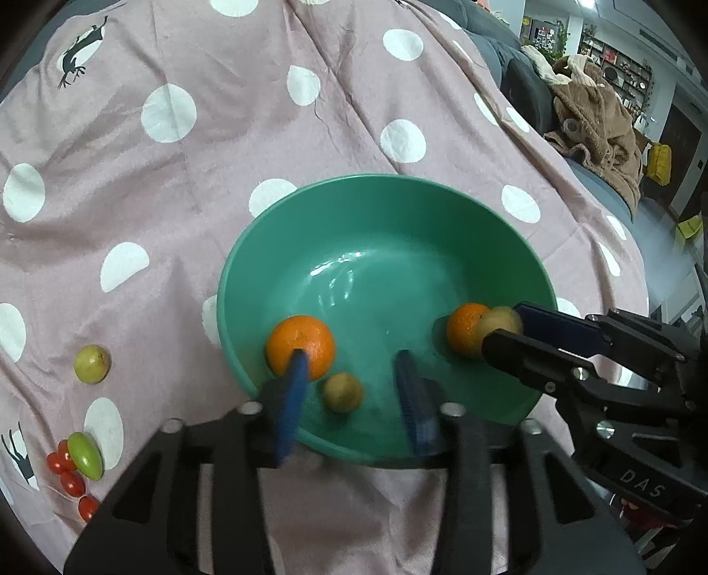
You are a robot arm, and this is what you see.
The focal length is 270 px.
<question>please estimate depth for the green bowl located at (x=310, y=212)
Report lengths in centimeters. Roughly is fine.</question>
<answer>~20 centimeters</answer>
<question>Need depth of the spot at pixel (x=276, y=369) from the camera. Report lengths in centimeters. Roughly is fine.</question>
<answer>~16 centimeters</answer>
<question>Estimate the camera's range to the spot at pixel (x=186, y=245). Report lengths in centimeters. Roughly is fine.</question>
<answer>~26 centimeters</answer>
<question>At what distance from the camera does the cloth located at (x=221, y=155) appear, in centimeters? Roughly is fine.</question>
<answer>~28 centimeters</answer>
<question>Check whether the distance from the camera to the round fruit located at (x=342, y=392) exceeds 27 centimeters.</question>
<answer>no</answer>
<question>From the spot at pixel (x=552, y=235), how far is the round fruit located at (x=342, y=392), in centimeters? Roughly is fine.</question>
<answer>~35 centimeters</answer>
